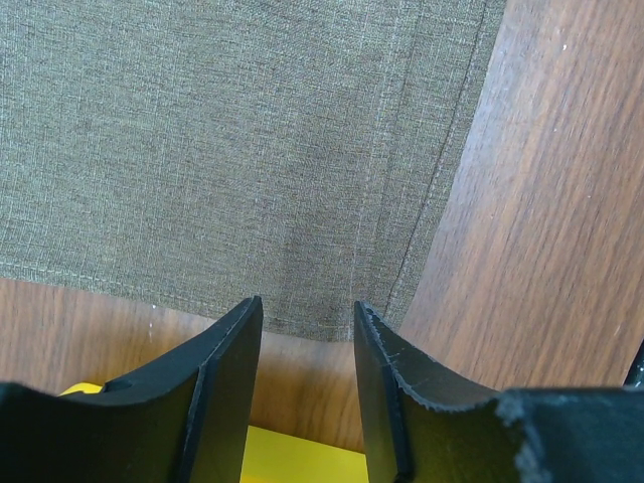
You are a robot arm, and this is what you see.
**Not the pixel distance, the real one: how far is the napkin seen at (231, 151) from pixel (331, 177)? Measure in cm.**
4.6 centimeters or so.

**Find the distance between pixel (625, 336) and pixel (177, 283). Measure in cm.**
Around 22.2 centimeters, point to point.

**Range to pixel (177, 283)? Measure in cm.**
Approximately 18.8 centimeters.

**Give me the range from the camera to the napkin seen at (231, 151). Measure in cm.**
The camera is 17.7 centimeters from the napkin seen at (231, 151).

